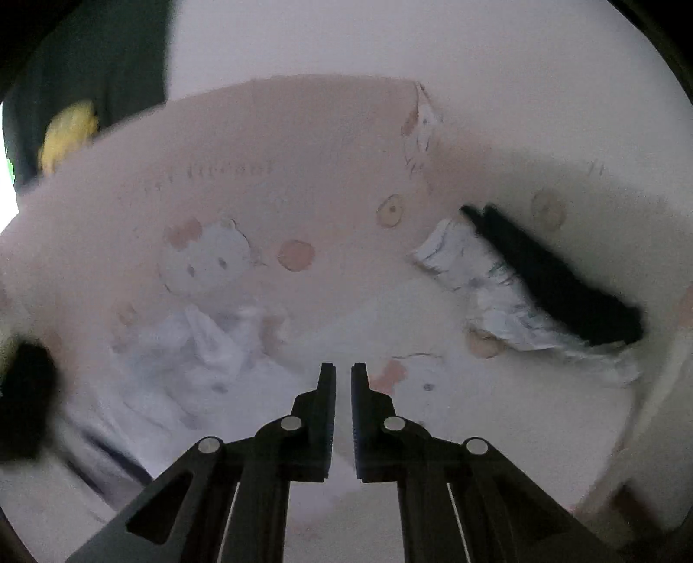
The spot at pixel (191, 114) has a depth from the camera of 34.6 cm.
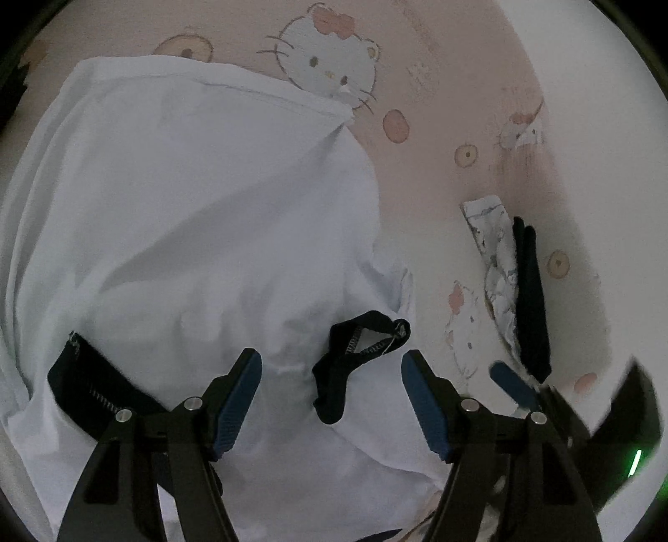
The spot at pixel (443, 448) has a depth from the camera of 6.9 cm.
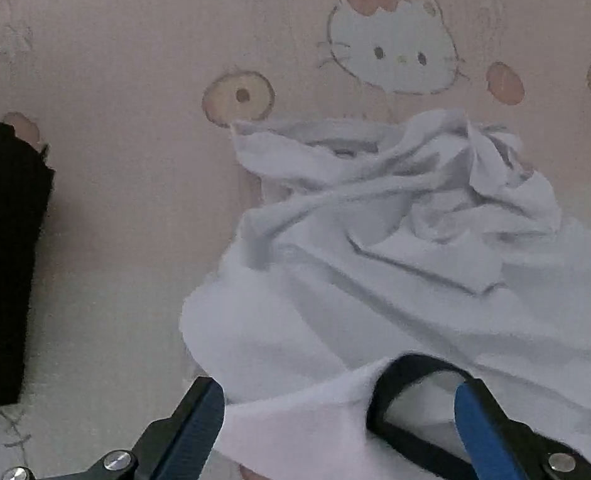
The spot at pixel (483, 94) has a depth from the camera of 39.9 cm.
